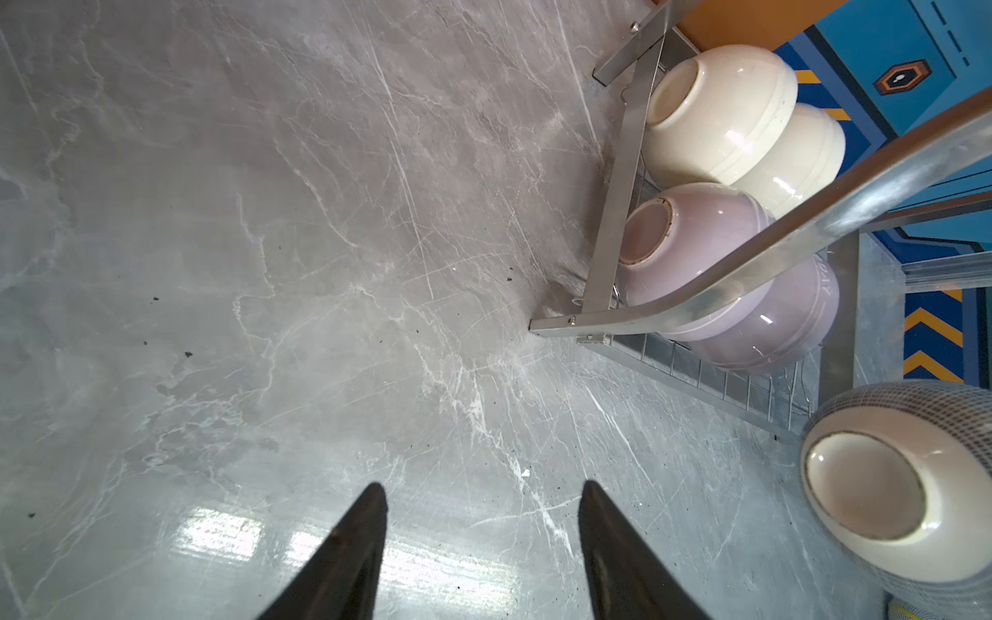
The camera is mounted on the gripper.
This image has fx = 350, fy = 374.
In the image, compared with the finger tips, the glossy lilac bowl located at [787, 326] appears higher.
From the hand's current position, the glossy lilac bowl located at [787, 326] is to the right.
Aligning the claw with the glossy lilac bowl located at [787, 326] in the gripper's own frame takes 0.21 m right and 0.03 m down.
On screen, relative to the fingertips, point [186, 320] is higher.
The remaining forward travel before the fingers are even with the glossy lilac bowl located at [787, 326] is 0.15 m.
